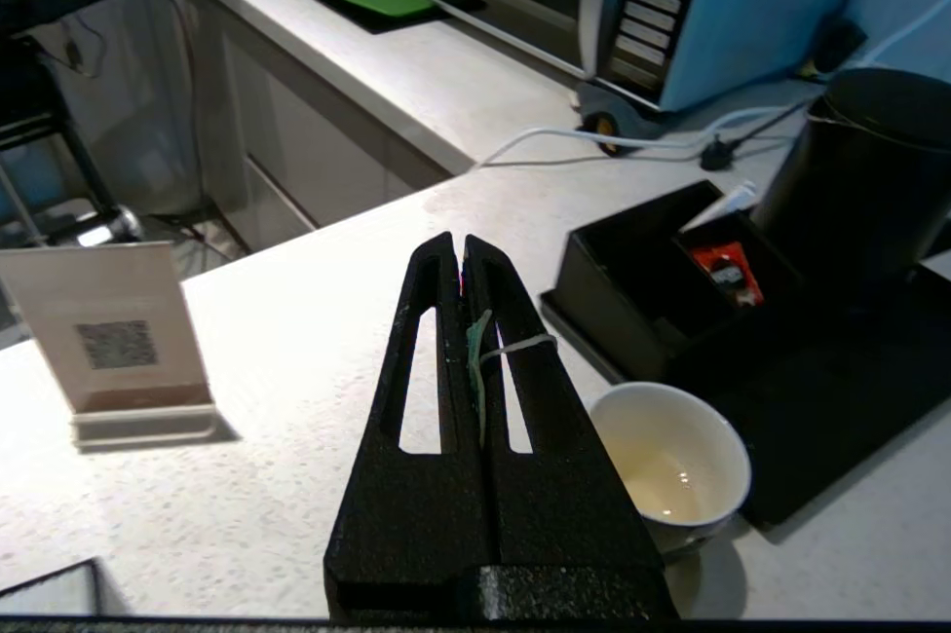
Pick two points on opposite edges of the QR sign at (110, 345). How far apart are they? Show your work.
Physical span ≈ 4.4 cm
Edge pixels: (83, 347), (152, 342)
Apparent span = √((152 − 83)² + (347 − 342)²) = 69 px
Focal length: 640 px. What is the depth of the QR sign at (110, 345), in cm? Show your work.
Depth = focal length × physical span ÷ apparent span = 640 × 4.4 ÷ 69 = 40.8 cm
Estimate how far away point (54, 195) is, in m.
1.696
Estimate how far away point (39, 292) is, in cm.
37.5
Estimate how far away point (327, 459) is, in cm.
44.0
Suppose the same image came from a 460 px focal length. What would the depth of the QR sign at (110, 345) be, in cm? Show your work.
Depth = focal length × physical span ÷ apparent span = 460 × 4.4 ÷ 69 = 29.3 cm
